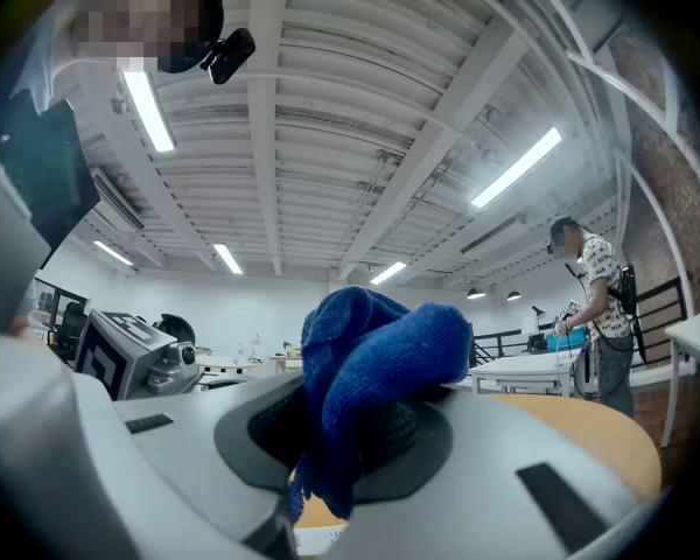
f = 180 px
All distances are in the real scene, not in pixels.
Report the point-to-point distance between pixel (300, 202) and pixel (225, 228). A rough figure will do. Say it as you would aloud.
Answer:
Five feet.
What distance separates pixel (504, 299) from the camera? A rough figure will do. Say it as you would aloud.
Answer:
Thirteen feet.
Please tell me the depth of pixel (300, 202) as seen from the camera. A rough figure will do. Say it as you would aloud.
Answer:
Seven feet.
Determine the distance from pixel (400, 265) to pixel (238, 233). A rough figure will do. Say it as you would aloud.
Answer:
Ten feet.
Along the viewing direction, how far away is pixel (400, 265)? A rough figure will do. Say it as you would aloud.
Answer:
Ten feet.
